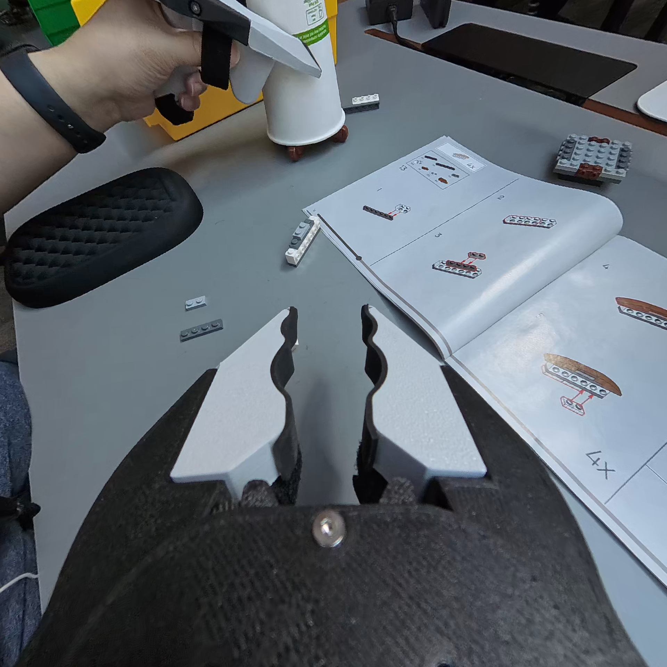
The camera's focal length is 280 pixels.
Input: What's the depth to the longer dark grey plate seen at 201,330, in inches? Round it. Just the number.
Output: 8
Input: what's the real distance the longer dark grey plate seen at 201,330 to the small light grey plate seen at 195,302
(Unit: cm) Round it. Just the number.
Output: 3
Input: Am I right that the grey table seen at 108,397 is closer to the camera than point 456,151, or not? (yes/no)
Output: yes
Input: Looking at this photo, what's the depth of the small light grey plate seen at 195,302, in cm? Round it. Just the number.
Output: 23
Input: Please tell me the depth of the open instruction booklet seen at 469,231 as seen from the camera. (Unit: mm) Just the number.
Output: 228
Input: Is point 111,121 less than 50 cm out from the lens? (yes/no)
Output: yes
